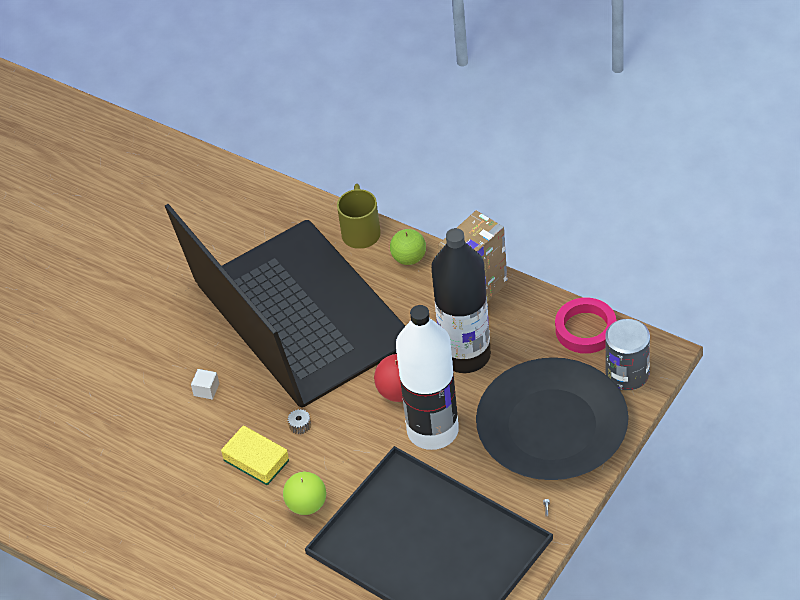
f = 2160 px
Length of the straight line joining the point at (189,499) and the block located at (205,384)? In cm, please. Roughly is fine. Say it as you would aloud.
Twenty-two centimetres.

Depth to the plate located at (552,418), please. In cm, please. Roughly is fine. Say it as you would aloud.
Three hundred sixty-four centimetres.

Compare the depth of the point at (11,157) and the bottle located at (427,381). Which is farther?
The point at (11,157).

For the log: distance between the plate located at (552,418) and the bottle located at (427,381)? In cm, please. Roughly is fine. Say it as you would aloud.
Twenty-eight centimetres.

